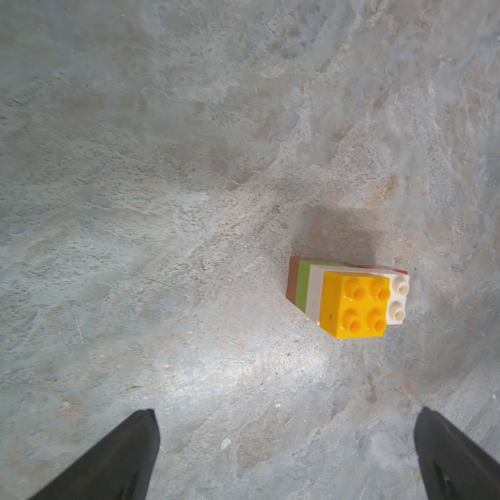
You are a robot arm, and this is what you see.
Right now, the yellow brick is 3 inches from the gripper tips.
